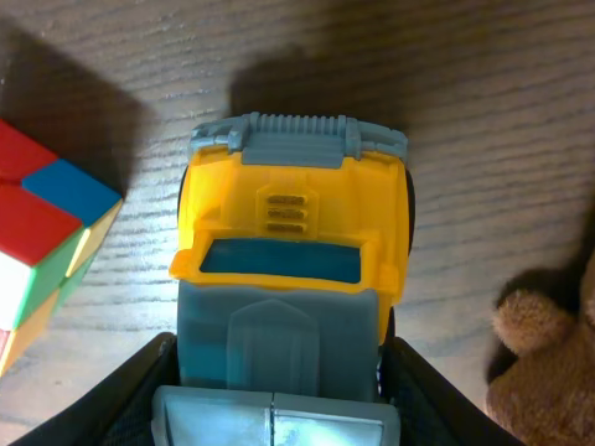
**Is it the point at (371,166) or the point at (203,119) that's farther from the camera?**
point at (203,119)

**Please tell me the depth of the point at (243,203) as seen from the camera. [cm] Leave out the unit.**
8.7

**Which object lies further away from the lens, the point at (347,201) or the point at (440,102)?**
point at (440,102)

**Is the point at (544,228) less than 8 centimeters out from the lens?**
No.

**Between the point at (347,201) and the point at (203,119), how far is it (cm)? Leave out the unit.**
6.2

